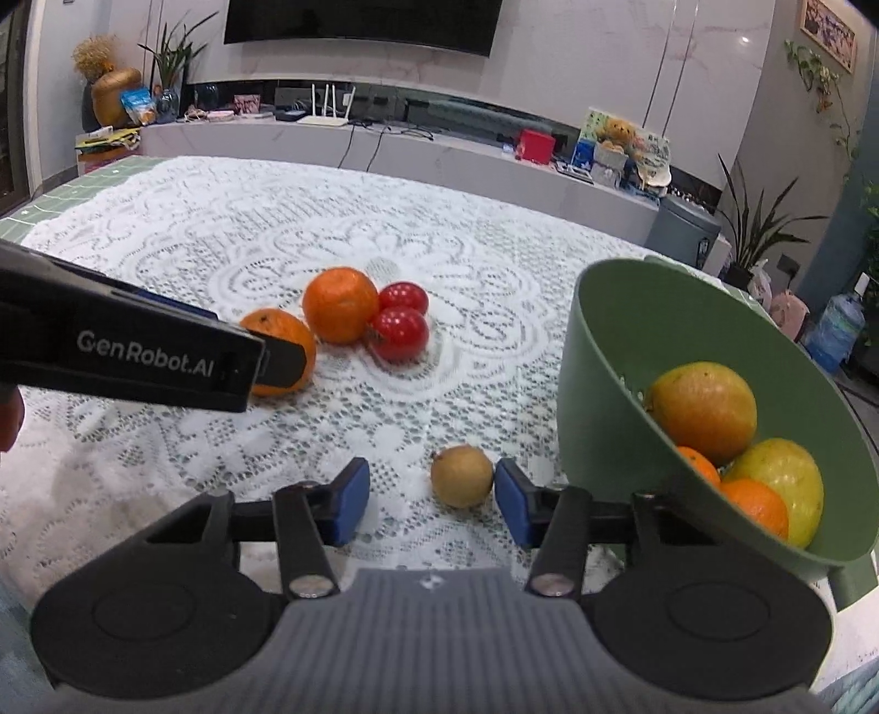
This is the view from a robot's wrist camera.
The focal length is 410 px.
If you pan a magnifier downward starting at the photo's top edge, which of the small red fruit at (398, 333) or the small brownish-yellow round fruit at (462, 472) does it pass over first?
the small red fruit
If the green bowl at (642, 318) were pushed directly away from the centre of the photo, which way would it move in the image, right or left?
right
